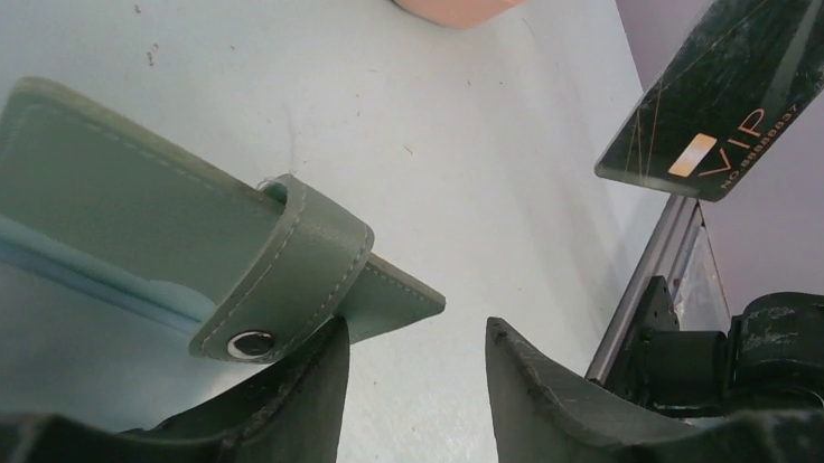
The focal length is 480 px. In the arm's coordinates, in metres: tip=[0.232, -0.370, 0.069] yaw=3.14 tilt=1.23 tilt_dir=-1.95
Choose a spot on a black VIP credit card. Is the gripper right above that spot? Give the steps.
Black VIP credit card: pixel (766, 49)
Spot straight below the gripper: (305, 335)
Error right in the picture ≈ 0.009 m
Error up in the picture ≈ 0.053 m
Picture right, in the arm's axes = (cos(yaw), sin(yaw)) = (cos(3.14), sin(3.14)) = (-1.000, 0.002)
Picture up, in the arm's axes = (-sin(yaw), cos(yaw)) = (-0.002, -1.000)
Move = error right · picture right + error up · picture up = 0.009 · (-1.000, 0.002) + 0.053 · (-0.002, -1.000) = (-0.009, -0.053) m
New position = tip + move = (0.232, -0.370) + (-0.009, -0.053) = (0.223, -0.423) m
Distance to move = √((-0.009)² + (-0.053)²) = 0.054 m
Lined up (within 0.02 m)? 0.054 ≥ 0.02, so no
